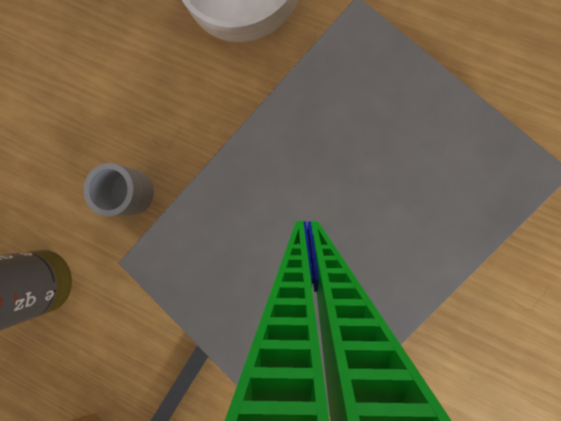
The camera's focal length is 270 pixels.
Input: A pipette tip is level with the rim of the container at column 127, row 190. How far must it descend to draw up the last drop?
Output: 1 in.
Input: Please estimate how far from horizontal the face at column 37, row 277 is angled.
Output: 90°.
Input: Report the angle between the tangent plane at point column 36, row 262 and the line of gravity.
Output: 0°.
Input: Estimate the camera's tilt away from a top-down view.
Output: 6°.
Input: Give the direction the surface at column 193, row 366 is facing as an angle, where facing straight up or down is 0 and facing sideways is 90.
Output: 0°.
